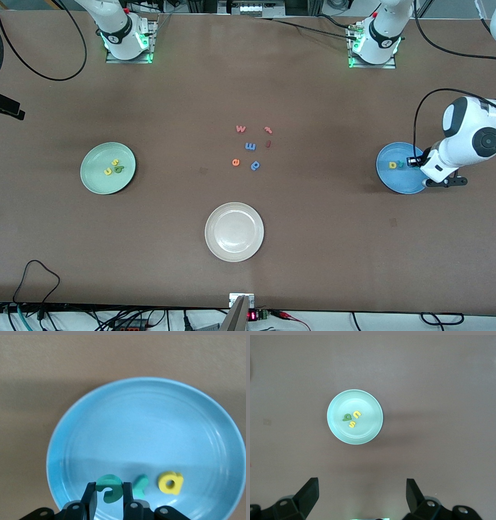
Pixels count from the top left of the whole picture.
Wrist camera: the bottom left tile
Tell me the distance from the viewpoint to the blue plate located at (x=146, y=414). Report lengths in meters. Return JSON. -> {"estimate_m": 0.177}
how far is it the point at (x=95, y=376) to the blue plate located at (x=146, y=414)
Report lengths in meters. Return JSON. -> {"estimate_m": 0.063}
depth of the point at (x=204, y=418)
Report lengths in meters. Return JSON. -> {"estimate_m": 0.170}
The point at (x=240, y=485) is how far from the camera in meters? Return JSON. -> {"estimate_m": 0.174}
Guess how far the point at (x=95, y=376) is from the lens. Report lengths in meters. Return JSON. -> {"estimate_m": 0.172}
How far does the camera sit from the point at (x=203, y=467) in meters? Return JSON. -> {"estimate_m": 0.189}
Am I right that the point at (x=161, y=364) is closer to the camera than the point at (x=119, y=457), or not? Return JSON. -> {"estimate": true}
